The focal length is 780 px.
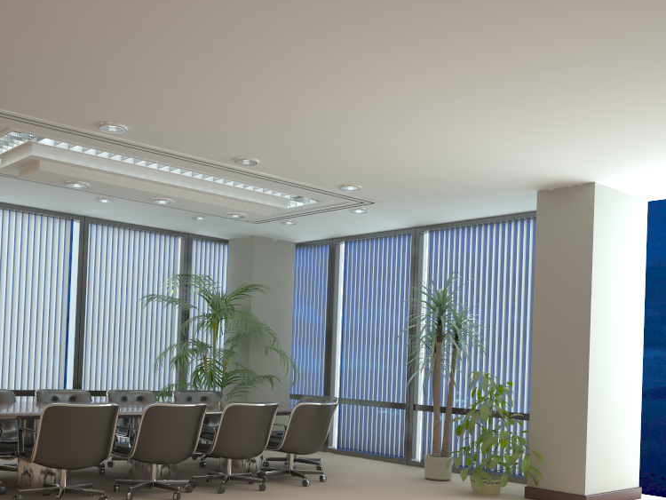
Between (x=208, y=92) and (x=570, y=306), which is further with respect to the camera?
(x=570, y=306)

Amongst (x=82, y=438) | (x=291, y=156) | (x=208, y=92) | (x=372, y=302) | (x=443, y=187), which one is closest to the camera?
(x=208, y=92)

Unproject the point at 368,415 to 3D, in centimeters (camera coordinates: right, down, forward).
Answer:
(48, 224, 1050)

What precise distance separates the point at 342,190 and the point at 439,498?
3248mm

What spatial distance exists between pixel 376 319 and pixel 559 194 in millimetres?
3523

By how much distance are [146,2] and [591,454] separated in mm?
5627

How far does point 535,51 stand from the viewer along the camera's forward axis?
4.66 meters

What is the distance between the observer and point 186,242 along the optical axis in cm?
1118

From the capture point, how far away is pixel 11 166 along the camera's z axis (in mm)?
7164

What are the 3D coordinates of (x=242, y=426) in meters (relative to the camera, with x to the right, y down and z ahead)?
(-0.83, 1.64, 7.11)

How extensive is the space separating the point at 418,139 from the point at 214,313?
479cm

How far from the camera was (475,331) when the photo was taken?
9523 millimetres

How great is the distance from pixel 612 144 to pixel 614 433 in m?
2.93

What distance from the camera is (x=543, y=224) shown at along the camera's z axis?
7.94 metres

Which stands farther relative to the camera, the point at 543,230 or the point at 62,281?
the point at 62,281

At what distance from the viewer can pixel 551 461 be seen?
24.6 ft

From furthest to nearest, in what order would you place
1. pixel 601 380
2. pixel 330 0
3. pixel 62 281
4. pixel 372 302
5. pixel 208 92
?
pixel 372 302 > pixel 62 281 > pixel 601 380 > pixel 208 92 > pixel 330 0

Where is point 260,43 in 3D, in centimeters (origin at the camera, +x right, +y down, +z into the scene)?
(-42, -116, 461)

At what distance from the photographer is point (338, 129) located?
617cm

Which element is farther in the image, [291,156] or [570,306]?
[570,306]

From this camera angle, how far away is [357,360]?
10.8 metres

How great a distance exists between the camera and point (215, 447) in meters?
7.09

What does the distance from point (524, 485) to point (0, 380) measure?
20.6 feet
